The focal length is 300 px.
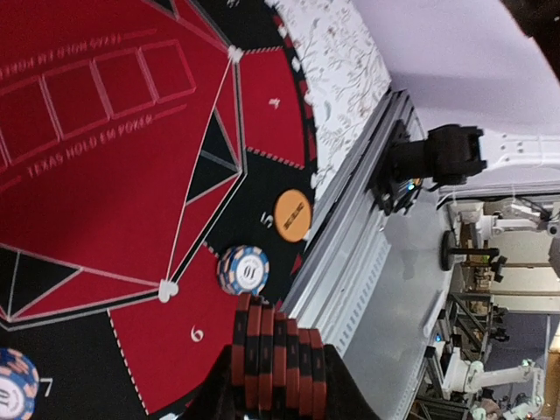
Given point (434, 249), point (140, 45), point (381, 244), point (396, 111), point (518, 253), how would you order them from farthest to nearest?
point (518, 253) > point (434, 249) > point (396, 111) > point (381, 244) > point (140, 45)

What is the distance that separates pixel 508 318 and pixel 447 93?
334.5 centimetres

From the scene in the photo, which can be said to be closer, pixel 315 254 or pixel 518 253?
pixel 315 254

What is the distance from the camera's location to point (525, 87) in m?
0.423

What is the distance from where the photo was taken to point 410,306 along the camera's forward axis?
0.523 metres

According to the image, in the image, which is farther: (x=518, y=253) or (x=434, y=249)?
(x=518, y=253)

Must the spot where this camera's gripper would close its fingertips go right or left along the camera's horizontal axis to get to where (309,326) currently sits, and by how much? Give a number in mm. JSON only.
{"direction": "right", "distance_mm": 34}

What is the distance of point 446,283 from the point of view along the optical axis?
0.747 metres

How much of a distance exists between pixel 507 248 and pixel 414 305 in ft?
15.702

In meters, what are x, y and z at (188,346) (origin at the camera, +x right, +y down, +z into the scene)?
(-0.067, 0.105, 0.201)

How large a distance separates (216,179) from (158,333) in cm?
12.4

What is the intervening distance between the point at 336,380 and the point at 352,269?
0.310 metres

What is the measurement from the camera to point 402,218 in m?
0.490

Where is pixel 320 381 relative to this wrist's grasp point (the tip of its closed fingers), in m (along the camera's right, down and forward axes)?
(0.010, -0.009, -0.029)

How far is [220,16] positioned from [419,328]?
662mm

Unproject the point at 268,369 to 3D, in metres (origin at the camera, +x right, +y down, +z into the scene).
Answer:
(-0.002, 0.040, 0.065)

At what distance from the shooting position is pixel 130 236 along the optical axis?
7.02 inches

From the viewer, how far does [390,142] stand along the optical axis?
1.510 feet

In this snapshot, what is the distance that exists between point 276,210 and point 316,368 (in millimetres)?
207

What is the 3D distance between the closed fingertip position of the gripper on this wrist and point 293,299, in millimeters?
201

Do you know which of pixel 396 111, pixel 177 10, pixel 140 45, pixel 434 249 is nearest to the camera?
pixel 140 45

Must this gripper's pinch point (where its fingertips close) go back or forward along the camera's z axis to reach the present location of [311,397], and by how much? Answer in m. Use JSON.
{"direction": "back", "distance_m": 0.032}

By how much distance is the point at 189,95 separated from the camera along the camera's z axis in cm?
21.3

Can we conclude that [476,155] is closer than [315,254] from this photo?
No

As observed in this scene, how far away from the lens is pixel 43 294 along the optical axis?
5.26 inches

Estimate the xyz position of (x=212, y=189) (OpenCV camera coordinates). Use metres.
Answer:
(-0.050, -0.013, 0.226)

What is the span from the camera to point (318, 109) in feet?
1.101
